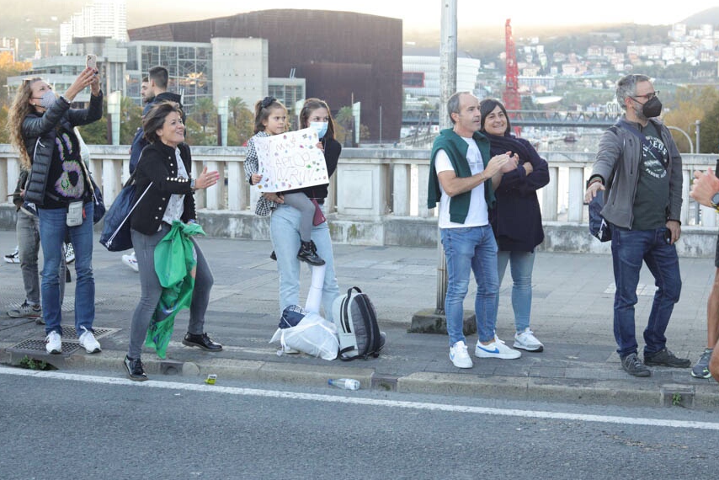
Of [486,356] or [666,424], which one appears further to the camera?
[486,356]

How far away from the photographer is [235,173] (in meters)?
14.4

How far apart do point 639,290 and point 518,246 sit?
335 centimetres

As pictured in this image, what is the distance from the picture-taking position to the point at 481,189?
274 inches

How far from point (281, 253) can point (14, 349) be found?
2063 millimetres

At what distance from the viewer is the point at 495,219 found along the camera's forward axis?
733 centimetres

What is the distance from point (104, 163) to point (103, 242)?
860 centimetres

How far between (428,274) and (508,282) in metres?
0.93

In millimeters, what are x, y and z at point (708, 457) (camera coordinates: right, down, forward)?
(1756, 1095, 5071)

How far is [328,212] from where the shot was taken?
14340 millimetres

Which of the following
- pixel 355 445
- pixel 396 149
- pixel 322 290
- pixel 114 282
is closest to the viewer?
pixel 355 445

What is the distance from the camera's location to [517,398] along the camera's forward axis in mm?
6325

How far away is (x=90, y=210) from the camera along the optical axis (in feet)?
24.4

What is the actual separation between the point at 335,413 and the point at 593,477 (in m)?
1.72

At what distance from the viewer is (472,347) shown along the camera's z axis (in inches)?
296

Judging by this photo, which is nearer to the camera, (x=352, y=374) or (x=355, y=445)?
(x=355, y=445)

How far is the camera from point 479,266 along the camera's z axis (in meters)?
7.07

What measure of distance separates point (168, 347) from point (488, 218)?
254cm

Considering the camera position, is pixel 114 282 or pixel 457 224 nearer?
pixel 457 224

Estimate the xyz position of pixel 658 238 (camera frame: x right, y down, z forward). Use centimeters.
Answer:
(195, -1, 659)

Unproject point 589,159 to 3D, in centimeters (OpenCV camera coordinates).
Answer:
(291, -102, 1282)

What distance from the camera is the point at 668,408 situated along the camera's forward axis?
238 inches

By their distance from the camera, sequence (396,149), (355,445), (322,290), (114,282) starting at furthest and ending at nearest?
(396,149)
(114,282)
(322,290)
(355,445)
